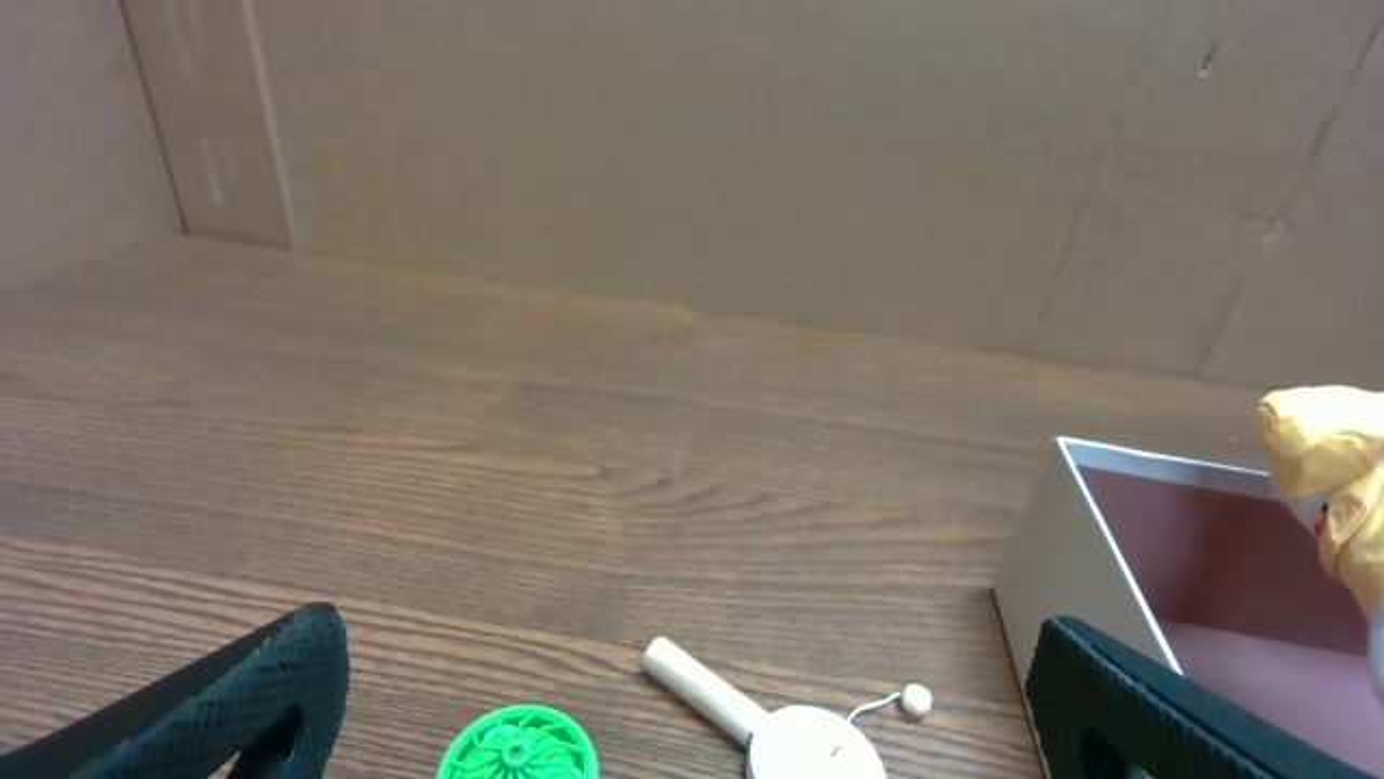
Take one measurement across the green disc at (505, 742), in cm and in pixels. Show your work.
Actual size ≈ 4.4 cm
Opposite edges: (455, 742), (589, 742)
Apparent size = 589 - 455 = 134 px
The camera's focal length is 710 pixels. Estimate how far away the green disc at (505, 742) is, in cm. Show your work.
Distance = focal length · actual size / apparent size = 710 · 4.4 / 134 = 23.3 cm
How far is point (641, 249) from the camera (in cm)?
60.1
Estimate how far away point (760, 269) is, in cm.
59.8
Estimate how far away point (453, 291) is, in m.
0.600
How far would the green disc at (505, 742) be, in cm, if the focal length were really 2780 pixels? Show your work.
Distance = focal length · actual size / apparent size = 2780 · 4.4 / 134 = 91.3 cm
